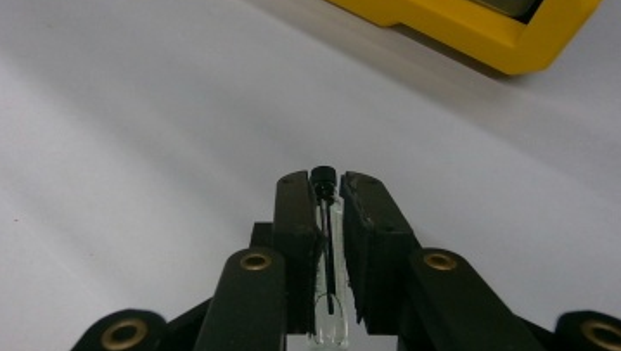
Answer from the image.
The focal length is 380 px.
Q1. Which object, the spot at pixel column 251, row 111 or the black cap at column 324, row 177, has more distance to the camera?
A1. spot at pixel column 251, row 111

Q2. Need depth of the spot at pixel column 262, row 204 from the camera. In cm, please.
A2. 16.0

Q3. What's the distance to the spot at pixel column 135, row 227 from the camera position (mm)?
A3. 155

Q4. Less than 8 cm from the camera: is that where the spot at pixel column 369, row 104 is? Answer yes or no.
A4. no

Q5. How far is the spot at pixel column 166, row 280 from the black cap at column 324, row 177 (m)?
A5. 0.081

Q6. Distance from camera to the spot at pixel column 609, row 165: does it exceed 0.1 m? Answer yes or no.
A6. yes

